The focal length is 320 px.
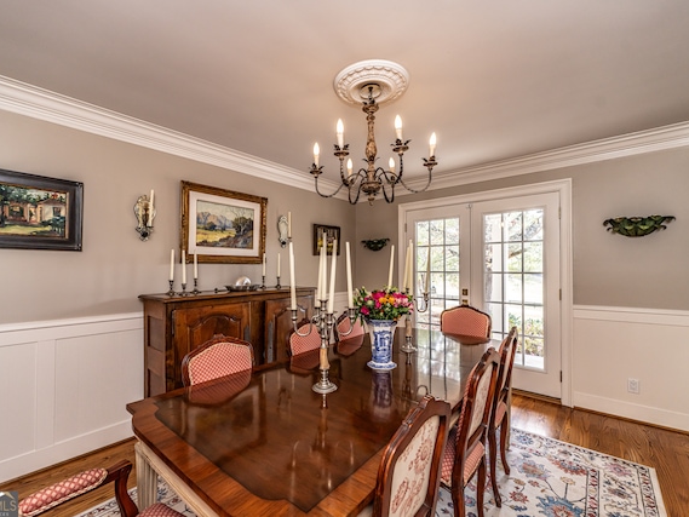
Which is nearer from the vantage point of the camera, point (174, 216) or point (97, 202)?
point (97, 202)

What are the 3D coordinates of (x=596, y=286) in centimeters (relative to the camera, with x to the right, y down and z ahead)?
(229, 26, 307)

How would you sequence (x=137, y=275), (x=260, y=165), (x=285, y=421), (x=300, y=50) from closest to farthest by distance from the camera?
(x=285, y=421) < (x=300, y=50) < (x=137, y=275) < (x=260, y=165)

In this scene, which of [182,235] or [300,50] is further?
[182,235]

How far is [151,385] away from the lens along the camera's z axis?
2.39m

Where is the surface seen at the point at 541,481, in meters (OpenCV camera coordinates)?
(1.24, 1.41, 2.10)

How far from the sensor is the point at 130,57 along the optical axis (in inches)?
64.4

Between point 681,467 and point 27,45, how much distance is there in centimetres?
459

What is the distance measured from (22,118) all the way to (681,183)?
4.84 meters

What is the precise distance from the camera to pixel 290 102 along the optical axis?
213cm

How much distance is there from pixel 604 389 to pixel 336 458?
317 centimetres

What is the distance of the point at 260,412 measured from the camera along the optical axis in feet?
4.14

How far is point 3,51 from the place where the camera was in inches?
61.3

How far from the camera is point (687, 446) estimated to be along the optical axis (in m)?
2.52

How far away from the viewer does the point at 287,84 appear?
1.92 meters

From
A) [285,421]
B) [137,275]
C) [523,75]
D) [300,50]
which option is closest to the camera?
[285,421]

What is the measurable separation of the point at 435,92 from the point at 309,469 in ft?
6.90

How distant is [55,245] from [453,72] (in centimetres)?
270

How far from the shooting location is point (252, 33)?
1499 millimetres

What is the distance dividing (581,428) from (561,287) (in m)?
1.22

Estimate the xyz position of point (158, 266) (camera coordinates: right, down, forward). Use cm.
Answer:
(-155, 7, 258)

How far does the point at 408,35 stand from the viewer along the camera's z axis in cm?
153

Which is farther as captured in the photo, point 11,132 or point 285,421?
point 11,132
